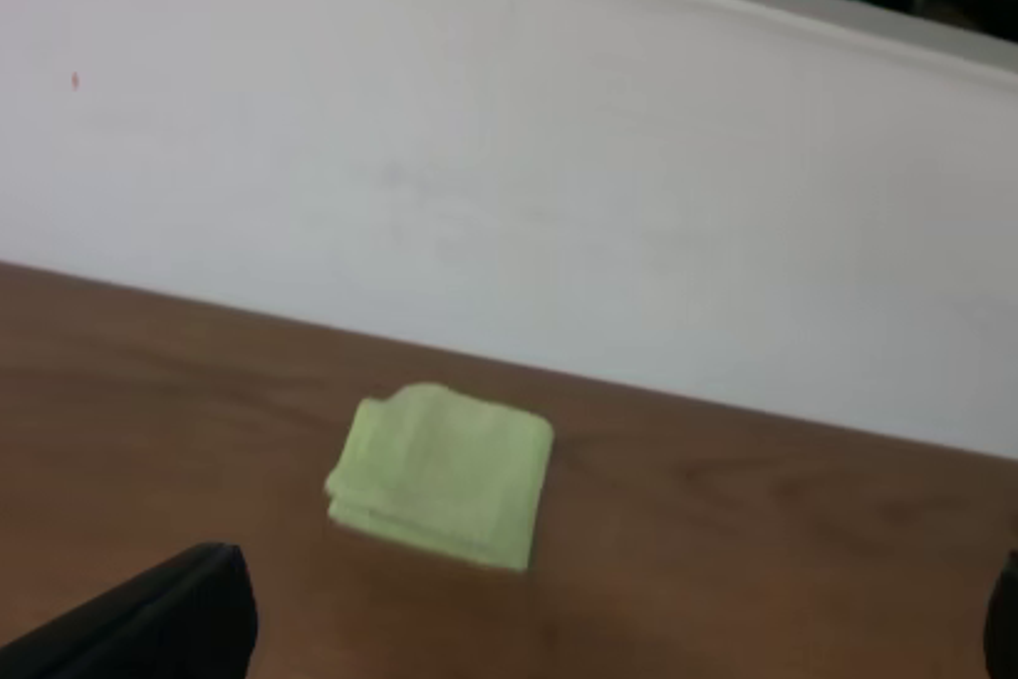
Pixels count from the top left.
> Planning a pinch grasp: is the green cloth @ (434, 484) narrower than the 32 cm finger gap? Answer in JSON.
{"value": true}
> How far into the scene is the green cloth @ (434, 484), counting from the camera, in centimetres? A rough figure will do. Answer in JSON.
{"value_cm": 61}
